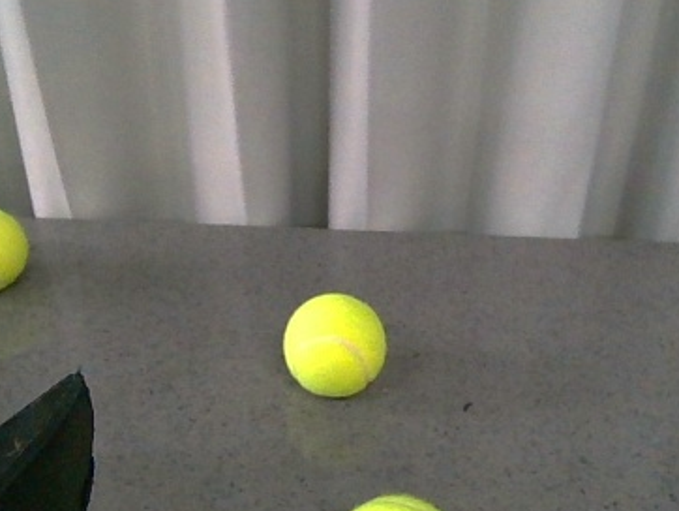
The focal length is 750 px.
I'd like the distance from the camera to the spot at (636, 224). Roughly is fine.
~29 inches
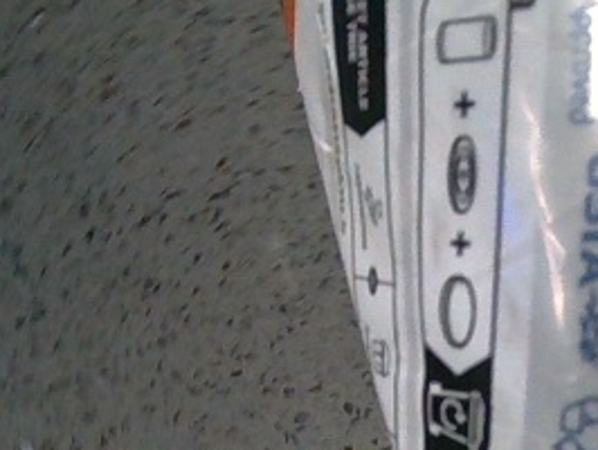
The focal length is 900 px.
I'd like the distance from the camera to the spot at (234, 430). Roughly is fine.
~8 inches
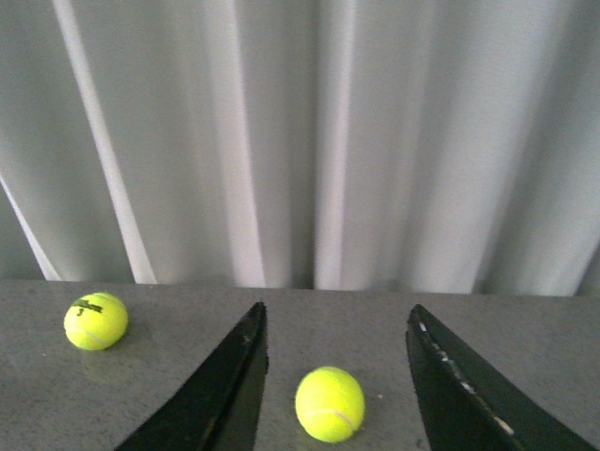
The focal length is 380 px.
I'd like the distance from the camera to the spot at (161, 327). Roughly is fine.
~20 inches
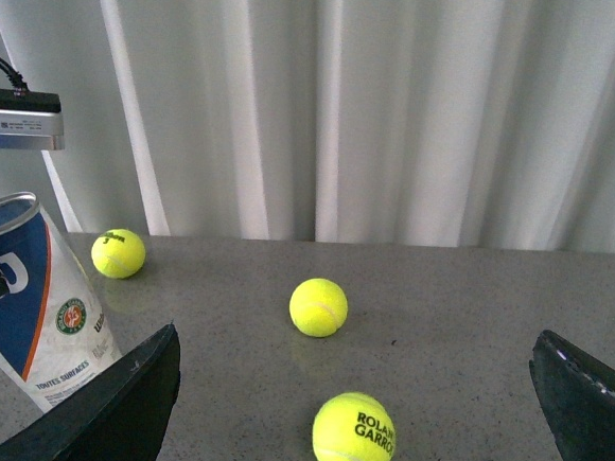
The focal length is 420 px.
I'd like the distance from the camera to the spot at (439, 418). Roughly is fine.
~16 inches
